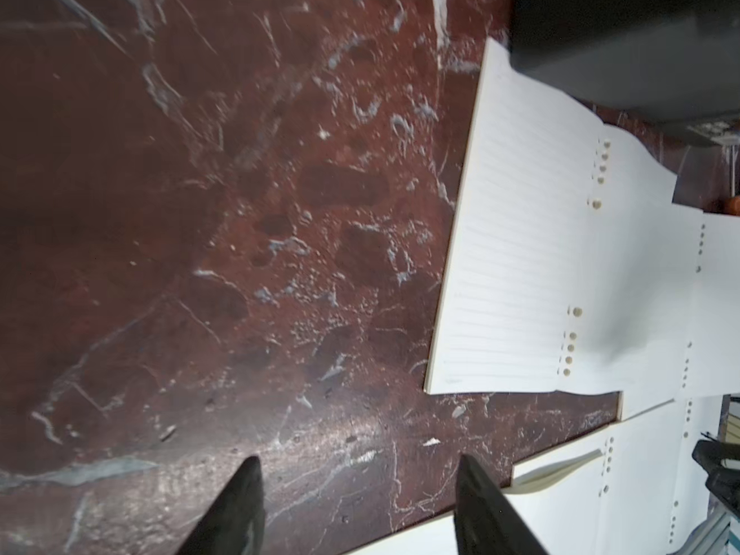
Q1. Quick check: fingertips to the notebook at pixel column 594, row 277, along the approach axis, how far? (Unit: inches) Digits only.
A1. 8.7

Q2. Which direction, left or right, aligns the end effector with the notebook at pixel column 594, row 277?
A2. right

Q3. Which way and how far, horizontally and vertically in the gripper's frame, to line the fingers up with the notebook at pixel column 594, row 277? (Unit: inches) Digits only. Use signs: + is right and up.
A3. 8.1, -3.0

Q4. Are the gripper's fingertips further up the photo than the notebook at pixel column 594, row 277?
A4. no

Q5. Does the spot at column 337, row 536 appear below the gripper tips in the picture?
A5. yes

